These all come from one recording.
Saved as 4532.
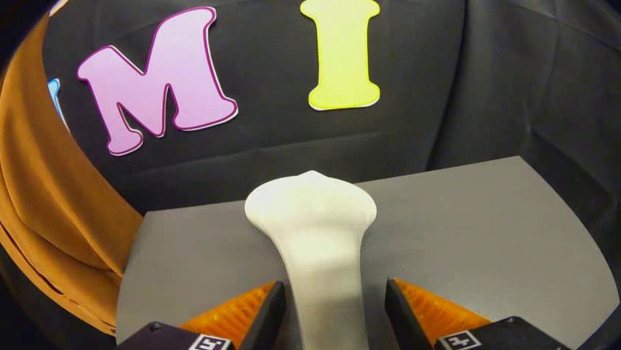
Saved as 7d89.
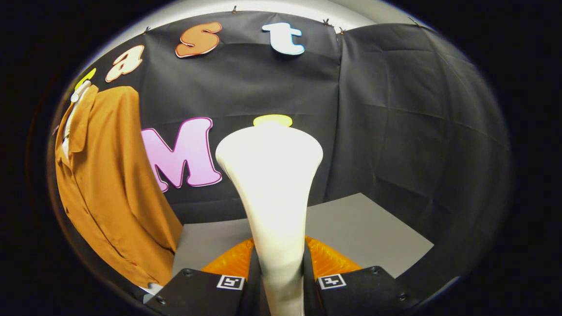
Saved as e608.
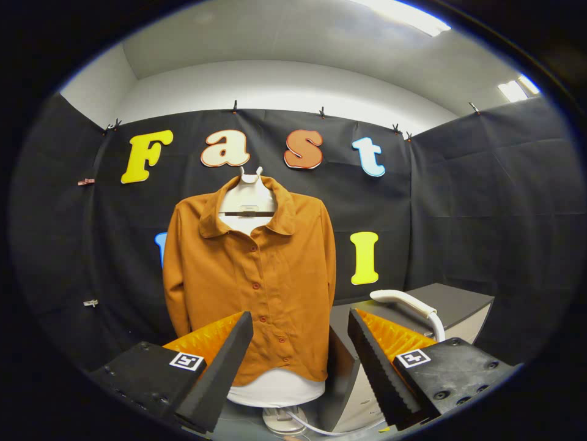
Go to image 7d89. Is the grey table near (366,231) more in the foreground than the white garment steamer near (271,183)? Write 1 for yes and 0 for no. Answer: 0
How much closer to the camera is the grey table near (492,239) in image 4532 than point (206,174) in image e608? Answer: 666 mm
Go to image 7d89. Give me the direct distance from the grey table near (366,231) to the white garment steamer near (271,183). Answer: 288 mm
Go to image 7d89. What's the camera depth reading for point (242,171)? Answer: 109 mm
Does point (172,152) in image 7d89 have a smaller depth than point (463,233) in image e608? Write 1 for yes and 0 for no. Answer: 1
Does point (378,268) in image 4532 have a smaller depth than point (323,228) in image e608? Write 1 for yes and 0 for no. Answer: 1
